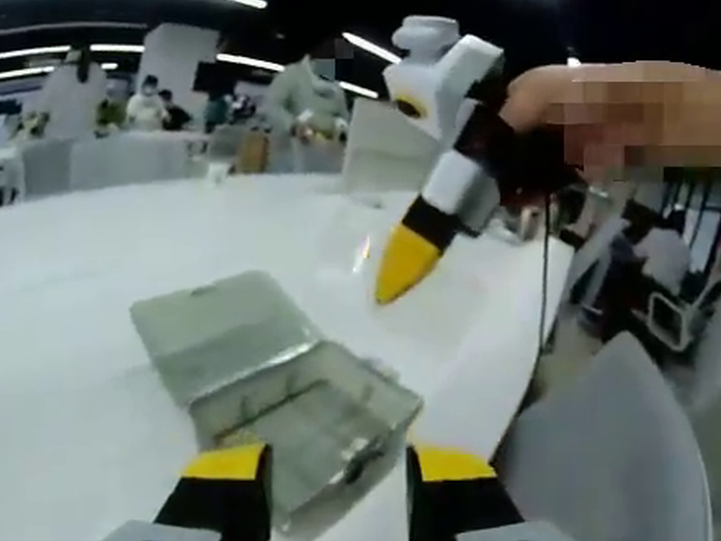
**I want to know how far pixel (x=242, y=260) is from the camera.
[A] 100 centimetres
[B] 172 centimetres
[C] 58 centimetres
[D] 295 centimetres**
[C] 58 centimetres

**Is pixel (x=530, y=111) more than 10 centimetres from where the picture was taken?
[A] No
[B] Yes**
[B] Yes

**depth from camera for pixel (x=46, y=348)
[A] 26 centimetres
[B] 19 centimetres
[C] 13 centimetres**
[A] 26 centimetres

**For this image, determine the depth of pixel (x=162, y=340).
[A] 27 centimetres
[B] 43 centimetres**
[A] 27 centimetres

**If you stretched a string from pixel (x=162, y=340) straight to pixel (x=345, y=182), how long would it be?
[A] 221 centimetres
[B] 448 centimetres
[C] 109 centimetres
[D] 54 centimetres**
[C] 109 centimetres

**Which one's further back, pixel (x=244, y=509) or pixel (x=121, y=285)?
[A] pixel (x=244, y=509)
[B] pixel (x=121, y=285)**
[B] pixel (x=121, y=285)

